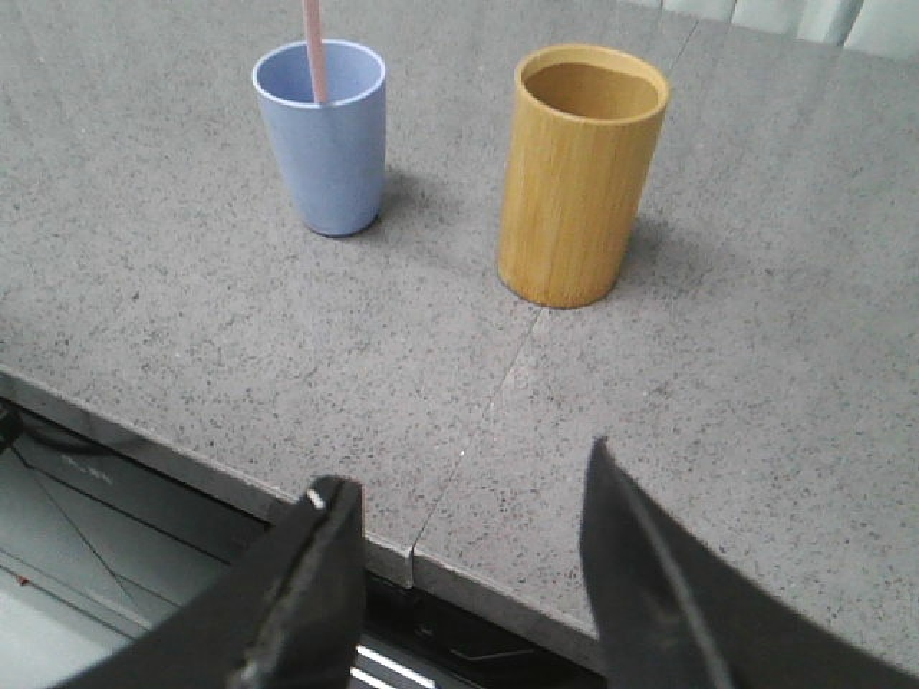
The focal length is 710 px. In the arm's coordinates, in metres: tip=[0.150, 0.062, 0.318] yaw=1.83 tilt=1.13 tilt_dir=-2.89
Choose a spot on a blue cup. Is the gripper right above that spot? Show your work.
Blue cup: pixel (330, 165)
Going straight down, the gripper lands: below the picture
Gap right in the picture ≈ -0.077 m
Gap up in the picture ≈ 0.312 m
Picture right, in the arm's axes = (cos(yaw), sin(yaw)) = (cos(1.83), sin(1.83)) = (-0.256, 0.967)
Picture up, in the arm's axes = (-sin(yaw), cos(yaw)) = (-0.967, -0.256)
Move = gap right × picture right + gap up × picture up = -0.077 × (-0.256, 0.967) + 0.312 × (-0.967, -0.256) = (-0.282, -0.154) m
New position = tip + move = (0.150, 0.062) + (-0.282, -0.154) = (-0.132, -0.092) m
Distance to move = √((-0.282)² + (-0.154)²) = 0.321 m
Lined up (within 0.02 m)? 0.321 ≥ 0.02, so no
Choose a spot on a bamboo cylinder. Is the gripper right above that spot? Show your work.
Bamboo cylinder: pixel (313, 49)
Going straight down, the gripper lands: below the picture
Gap right in the picture ≈ -0.077 m
Gap up in the picture ≈ 0.315 m
Picture right, in the arm's axes = (cos(yaw), sin(yaw)) = (cos(1.83), sin(1.83)) = (-0.256, 0.967)
Picture up, in the arm's axes = (-sin(yaw), cos(yaw)) = (-0.967, -0.256)
Move = gap right × picture right + gap up × picture up = -0.077 × (-0.256, 0.967) + 0.315 × (-0.967, -0.256) = (-0.285, -0.155) m
New position = tip + move = (0.150, 0.062) + (-0.285, -0.155) = (-0.135, -0.093) m
Distance to move = √((-0.285)² + (-0.155)²) = 0.324 m
Lined up (within 0.02 m)? 0.324 ≥ 0.02, so no
